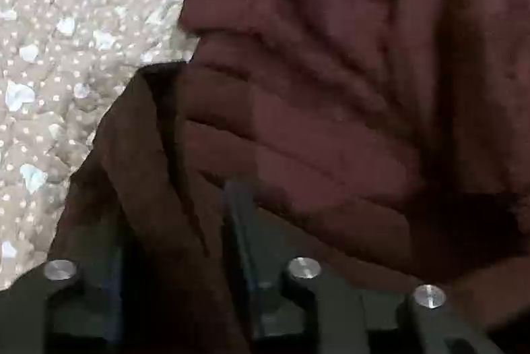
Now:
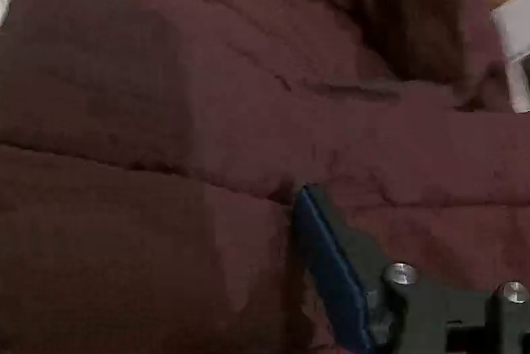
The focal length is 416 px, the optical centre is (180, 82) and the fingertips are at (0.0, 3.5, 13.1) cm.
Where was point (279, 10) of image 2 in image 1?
[325, 143]
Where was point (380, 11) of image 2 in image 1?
[441, 137]
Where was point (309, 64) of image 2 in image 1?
[348, 197]
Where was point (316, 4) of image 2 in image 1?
[372, 132]
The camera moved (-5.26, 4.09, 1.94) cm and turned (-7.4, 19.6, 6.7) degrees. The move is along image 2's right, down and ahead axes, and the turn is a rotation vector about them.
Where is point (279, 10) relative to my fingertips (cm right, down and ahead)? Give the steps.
In image 1: (325, 143)
Lens distortion: small
Without the rotation = (325, 143) rotated by (7.4, -19.6, -6.7) degrees = (179, 78)
Disparity in x = 179 − 279 = -100 px
Pixels from centre = 179 − 180 = -1 px
Depth = (focal length × move right − pixels from centre × move ahead) ÷ disparity = (416 × (-5.26) − (-1) × 1.94) ÷ (-100) = (-2188.16 − (-1.94)) ÷ (-100) = -2186.22 ÷ (-100) = 21.9 cm
Right of the camera = (x − centre x) × depth ÷ focal length = (279 − 180) × 21.9 ÷ 416 = 5.2 cm
Down from the camera = (y − centre y) × depth ÷ focal length = (10 − 82) × 21.9 ÷ 416 = -3.8 cm
Offset = (right, down, depth) − fingertips = (5.2, -3.8, 21.9) − (0.0, 3.5, 13.1) = (5.2, -7.3, 8.8) cm
Would closing now pinch that exact spot? no
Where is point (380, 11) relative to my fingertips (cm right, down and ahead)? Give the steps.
In image 1: (441, 137)
Lens distortion: too large to triangulate
Depth ≈ 26.0 cm
Right of the camera ≈ 13.7 cm
Down from the camera ≈ -4.9 cm
Offset = (right, down, depth) − fingertips = (13.7, -4.9, 26.0) − (0.0, 3.5, 13.1) = (13.7, -8.4, 12.9) cm
Would closing now pinch that exact spot? no
